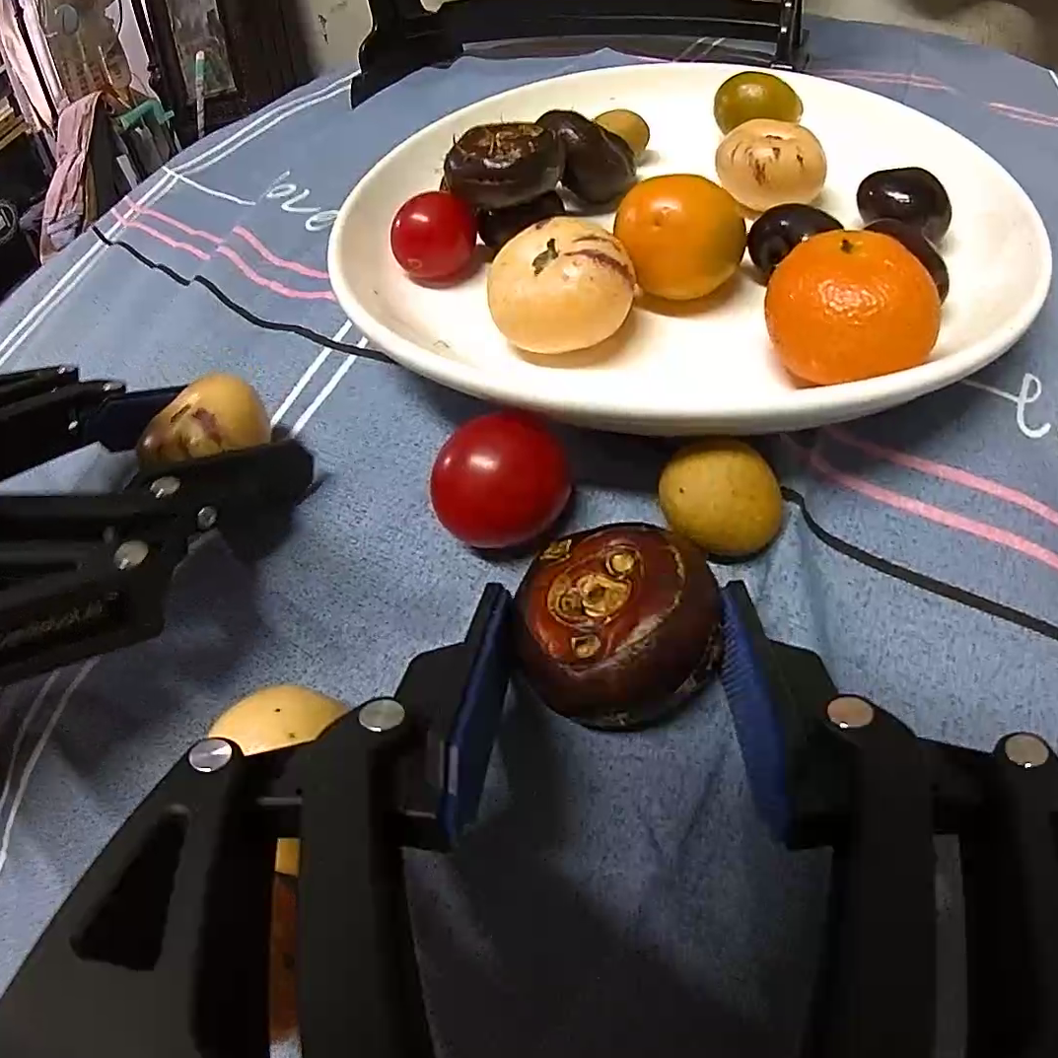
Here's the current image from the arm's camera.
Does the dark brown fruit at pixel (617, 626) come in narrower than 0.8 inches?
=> no
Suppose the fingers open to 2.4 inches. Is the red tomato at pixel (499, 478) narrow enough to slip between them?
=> yes
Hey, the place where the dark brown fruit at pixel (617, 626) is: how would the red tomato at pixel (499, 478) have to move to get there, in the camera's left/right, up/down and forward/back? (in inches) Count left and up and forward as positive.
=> (-1.0, -1.0, -0.8)
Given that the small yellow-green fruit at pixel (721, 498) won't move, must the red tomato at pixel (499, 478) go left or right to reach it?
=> right
